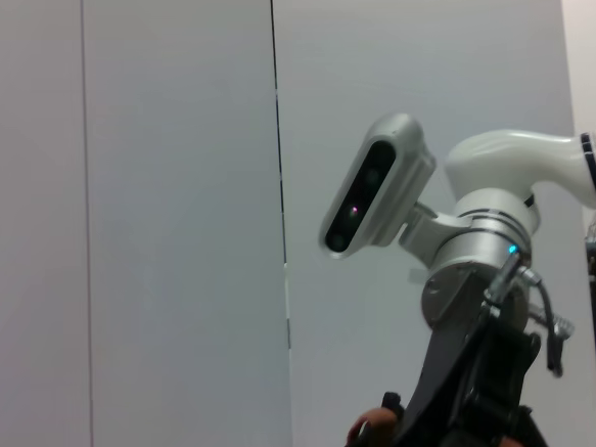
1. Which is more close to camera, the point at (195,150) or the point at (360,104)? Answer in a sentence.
It looks like the point at (195,150) is nearer.
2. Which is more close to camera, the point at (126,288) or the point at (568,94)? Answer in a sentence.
It looks like the point at (126,288) is nearer.
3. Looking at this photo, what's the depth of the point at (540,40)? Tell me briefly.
Somewhere near 81.0 cm.
